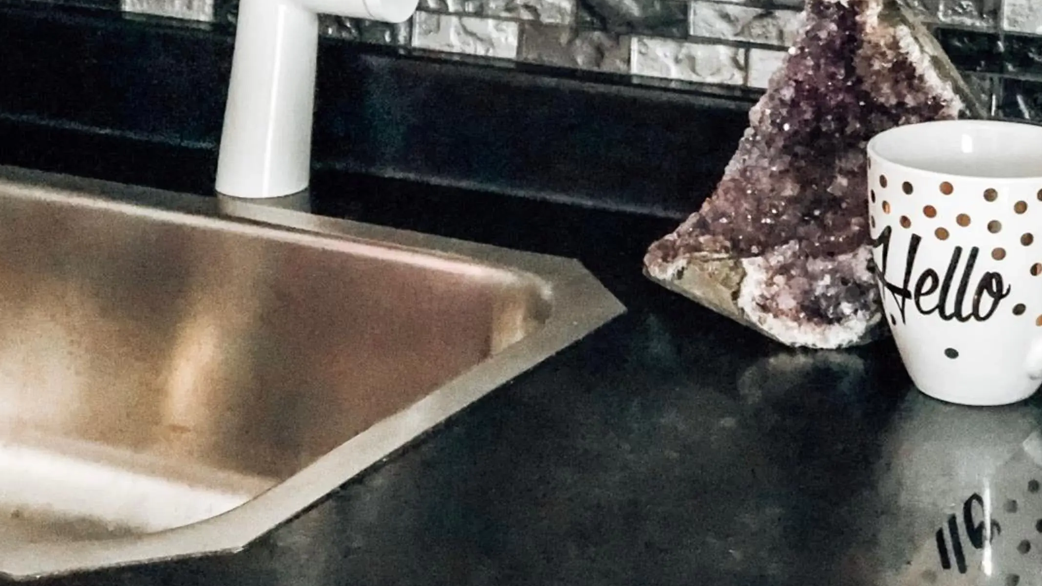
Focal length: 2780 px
What distance separates the white ceramic mug from the camera in inches?
Answer: 42.9 in
